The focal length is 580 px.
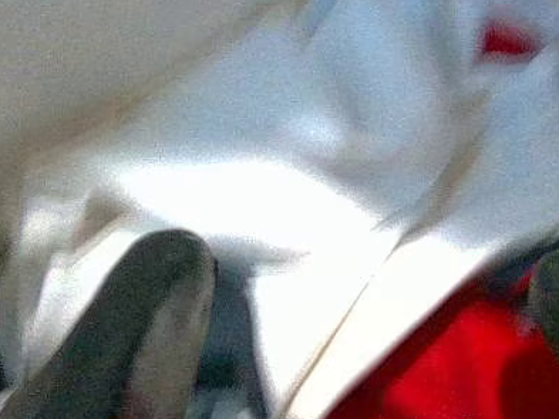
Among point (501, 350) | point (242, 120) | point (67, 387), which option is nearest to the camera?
point (67, 387)

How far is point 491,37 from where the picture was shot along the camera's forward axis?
0.207 m

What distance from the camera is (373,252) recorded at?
146 millimetres

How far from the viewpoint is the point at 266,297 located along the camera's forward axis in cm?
14.6

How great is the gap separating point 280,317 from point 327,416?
2.7cm

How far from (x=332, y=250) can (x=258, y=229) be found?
20 mm

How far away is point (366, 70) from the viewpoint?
7.40 inches

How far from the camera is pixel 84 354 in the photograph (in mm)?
69

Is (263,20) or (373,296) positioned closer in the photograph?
(373,296)

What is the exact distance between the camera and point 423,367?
0.137 meters

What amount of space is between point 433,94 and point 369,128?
0.089ft

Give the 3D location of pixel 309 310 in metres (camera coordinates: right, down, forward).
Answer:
(0.007, 0.025, 0.142)

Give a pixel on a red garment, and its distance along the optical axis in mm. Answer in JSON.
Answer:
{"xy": [450, 388], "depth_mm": 133}

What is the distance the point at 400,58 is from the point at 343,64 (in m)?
0.019

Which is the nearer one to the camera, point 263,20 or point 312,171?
point 312,171

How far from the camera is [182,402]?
8.2 centimetres

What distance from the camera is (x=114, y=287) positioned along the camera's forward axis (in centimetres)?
8.1

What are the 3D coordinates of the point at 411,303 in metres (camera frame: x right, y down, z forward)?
(0.033, 0.023, 0.139)
